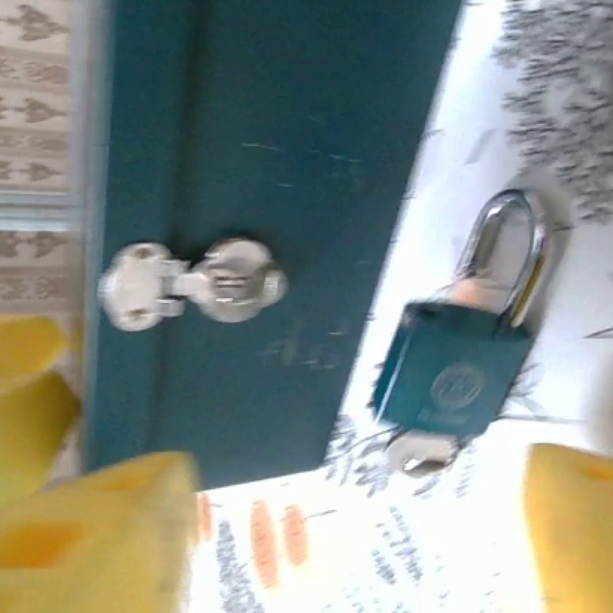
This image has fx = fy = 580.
what's the side-to-side gap from the fingers to the key
(in millimetres)
right: 16 millimeters
what's the side-to-side gap from the fingers to the tin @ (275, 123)
(in millimetres)
left: 17 millimeters
The key — how far ahead of the fingertips along the approach axis, in millimetres?
40 millimeters
Would a 69 millimeters advance of the TCP along its approach vector fall short of the tin?
no
